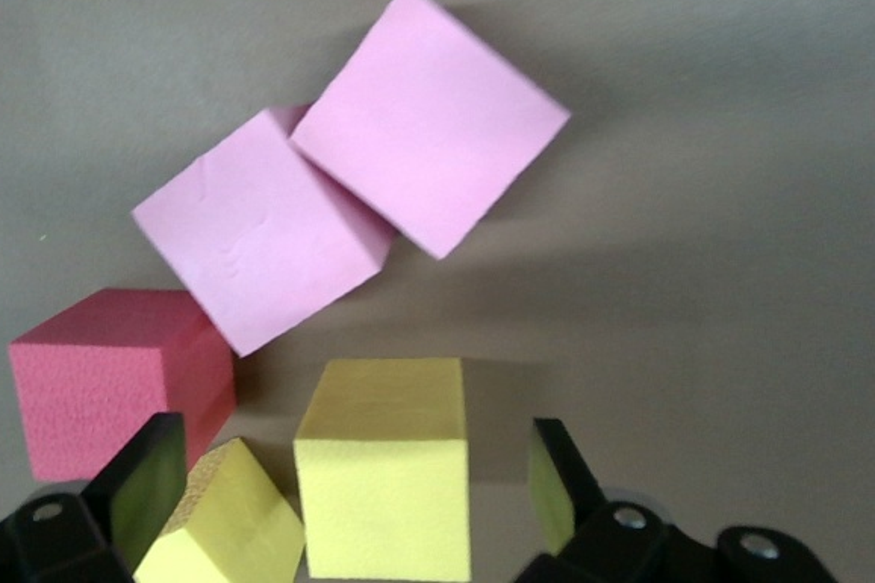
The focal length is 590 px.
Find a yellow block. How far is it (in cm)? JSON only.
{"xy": [383, 462], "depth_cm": 20.5}
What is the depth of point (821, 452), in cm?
25.5
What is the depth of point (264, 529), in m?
0.266
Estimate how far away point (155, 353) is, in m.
0.209
